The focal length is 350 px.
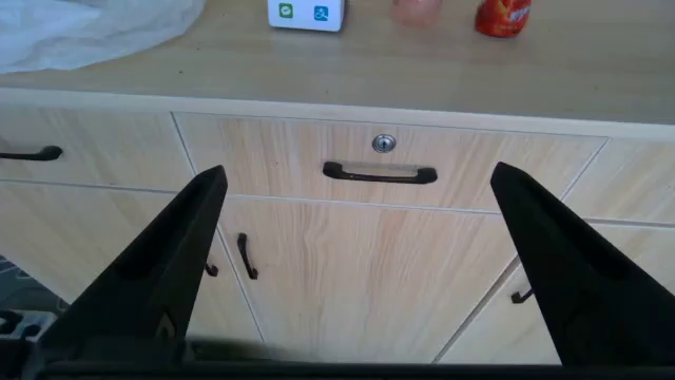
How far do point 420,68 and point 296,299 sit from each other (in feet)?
1.74

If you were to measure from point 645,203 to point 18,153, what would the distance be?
2.505ft

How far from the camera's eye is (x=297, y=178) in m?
0.40

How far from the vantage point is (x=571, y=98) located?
1.130 ft

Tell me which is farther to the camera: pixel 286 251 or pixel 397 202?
pixel 286 251

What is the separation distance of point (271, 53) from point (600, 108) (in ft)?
1.12

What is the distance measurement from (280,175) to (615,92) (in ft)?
1.20

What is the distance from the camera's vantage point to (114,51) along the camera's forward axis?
0.35 metres

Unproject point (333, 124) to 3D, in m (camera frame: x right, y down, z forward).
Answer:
(-0.003, -0.063, 0.326)

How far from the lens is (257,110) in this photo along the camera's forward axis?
0.32m

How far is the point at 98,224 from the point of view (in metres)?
0.53

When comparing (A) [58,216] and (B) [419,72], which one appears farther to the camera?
(A) [58,216]

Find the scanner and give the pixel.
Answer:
(306, 14)

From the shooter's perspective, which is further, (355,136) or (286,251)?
(286,251)

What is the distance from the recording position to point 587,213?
445mm

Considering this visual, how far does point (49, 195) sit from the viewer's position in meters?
0.47

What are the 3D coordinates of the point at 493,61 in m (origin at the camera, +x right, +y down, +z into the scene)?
(0.173, -0.143, 0.379)

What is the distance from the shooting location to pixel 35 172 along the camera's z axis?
428 mm
